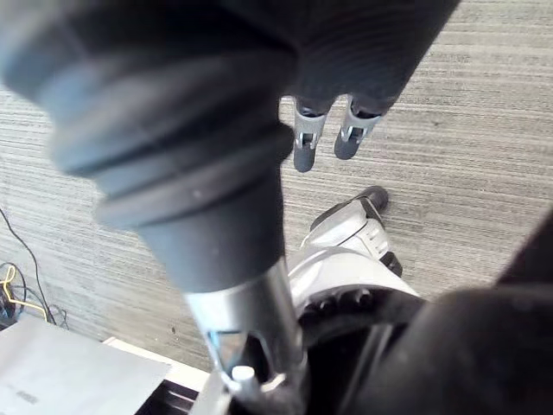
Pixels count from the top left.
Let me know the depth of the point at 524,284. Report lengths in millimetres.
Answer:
roughly 80 millimetres
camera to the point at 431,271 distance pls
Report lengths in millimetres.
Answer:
roughly 566 millimetres
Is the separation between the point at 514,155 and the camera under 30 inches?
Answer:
yes
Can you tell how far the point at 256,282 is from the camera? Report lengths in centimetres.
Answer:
roughly 6.3 centimetres
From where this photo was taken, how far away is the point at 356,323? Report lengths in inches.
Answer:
roughly 3.4 inches
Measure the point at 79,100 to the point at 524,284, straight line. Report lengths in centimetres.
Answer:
roughly 12.3 centimetres
